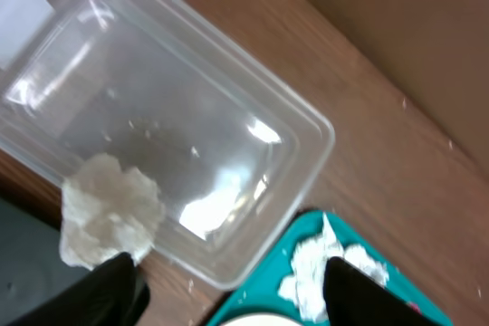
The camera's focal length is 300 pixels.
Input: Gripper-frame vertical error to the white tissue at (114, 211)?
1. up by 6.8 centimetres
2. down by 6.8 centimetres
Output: 2. down by 6.8 centimetres
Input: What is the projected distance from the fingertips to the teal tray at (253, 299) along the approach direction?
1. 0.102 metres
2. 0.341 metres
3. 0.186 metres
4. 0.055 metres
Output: 3. 0.186 metres
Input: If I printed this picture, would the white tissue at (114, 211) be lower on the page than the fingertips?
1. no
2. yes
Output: 1. no
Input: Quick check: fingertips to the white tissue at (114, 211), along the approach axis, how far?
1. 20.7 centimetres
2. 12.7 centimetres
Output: 2. 12.7 centimetres
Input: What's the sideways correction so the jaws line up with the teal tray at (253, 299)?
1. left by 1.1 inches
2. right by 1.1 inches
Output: 2. right by 1.1 inches
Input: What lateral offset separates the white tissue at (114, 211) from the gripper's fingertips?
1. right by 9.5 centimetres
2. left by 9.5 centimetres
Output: 2. left by 9.5 centimetres
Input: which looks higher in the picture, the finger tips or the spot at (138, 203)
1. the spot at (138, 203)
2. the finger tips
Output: 1. the spot at (138, 203)
